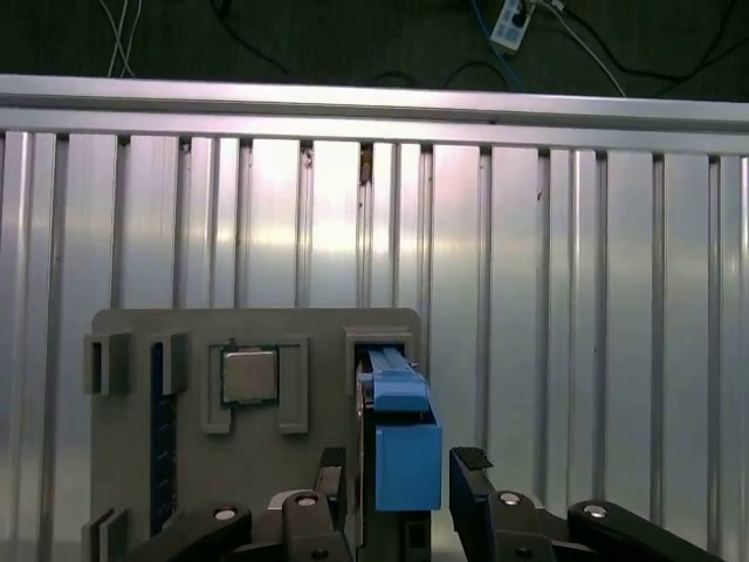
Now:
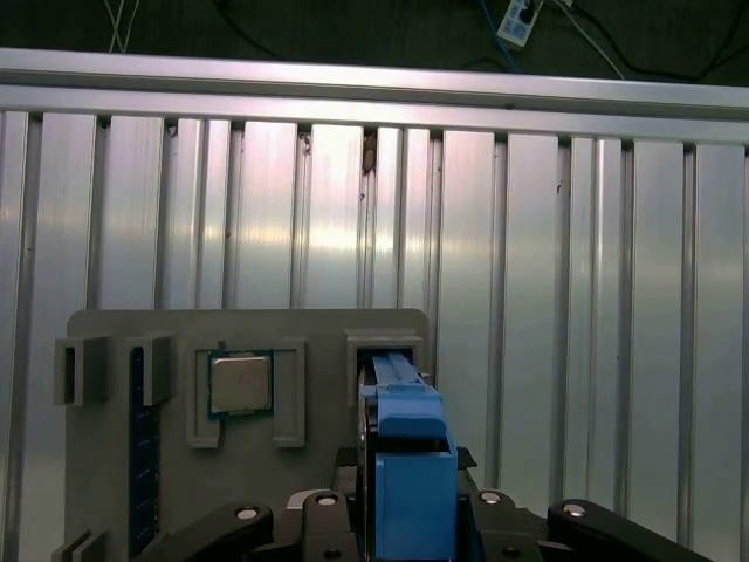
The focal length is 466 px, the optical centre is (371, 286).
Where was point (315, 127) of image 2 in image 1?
[316, 143]
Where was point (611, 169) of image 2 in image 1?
[587, 177]
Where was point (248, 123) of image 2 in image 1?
[255, 140]
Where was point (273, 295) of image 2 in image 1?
[280, 295]
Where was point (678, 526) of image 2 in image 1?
[651, 508]
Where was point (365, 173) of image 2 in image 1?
[362, 184]
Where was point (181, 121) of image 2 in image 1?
[195, 139]
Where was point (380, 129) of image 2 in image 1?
[376, 144]
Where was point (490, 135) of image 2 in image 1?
[476, 148]
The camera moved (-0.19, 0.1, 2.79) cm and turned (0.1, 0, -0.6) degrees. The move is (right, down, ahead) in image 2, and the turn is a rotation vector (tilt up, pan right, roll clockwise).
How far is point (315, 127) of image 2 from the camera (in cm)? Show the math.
Same point in image 1: (316, 143)
Lens distortion: small
With the camera's turn undone = (316, 143) rotated by (-0.1, 0, 0.6) degrees = (318, 143)
Parallax in y = 143 - 127 = 16 px
Pixels from centre = 143 - 286 = -143 px
Depth = (focal length × move down - pixels from centre × move ahead) / parallax = (466 × 0.1 - (-143) × 2.79) / 16 = (46.6 - (-398.97)) / 16 = 445.57 / 16 = 27.8 cm
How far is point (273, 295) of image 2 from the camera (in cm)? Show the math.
Same point in image 1: (280, 295)
Lens distortion: small
With the camera's turn undone = (280, 295) rotated by (-0.1, 0, 0.6) degrees = (280, 295)
Parallax in x = 280 - 273 = 7 px, too small to triangulate
Depth by eye ≈ 27.5 cm
